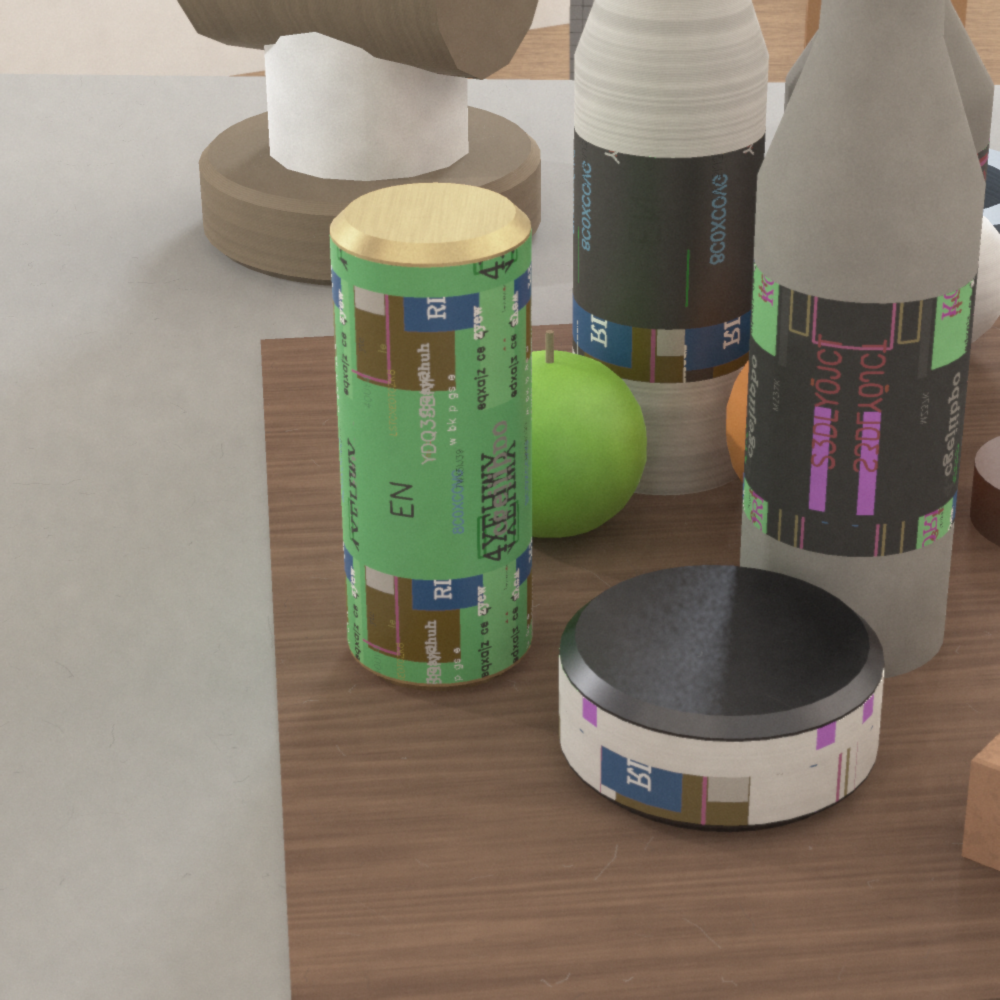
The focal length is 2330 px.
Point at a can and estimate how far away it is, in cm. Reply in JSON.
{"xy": [720, 697], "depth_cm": 58.5}
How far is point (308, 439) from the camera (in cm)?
79.8
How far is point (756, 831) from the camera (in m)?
0.594
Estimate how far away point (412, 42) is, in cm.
88.6
